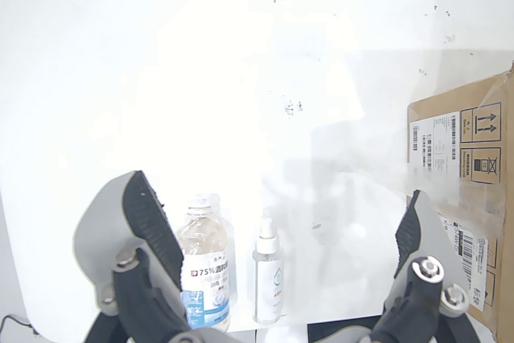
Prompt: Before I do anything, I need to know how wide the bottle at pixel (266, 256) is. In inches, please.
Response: about 1.5 inches

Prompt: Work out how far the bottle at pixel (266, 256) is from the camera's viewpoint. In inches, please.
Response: about 13.2 inches

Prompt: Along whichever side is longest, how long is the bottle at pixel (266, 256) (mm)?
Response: about 142 millimeters

